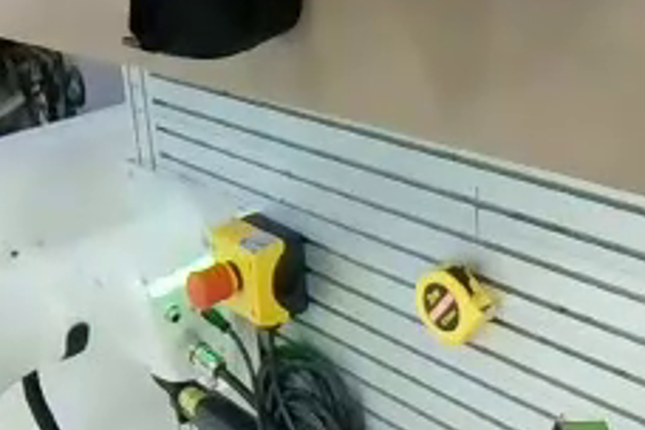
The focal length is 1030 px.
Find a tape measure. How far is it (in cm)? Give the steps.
Position in the image: (456, 304)
Opposite edges: (424, 274), (480, 330)
Size in pixels = √((480 − 424)² + (330 − 274)²) = 79 px
Actual size ≈ 6.1 cm
Distance = focal length × actual size ÷ size in pixels = 1030 × 6.1 ÷ 79 = 79.5 cm
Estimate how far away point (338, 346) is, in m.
0.939
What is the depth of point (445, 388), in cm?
82.3
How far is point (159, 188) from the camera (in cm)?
109.8
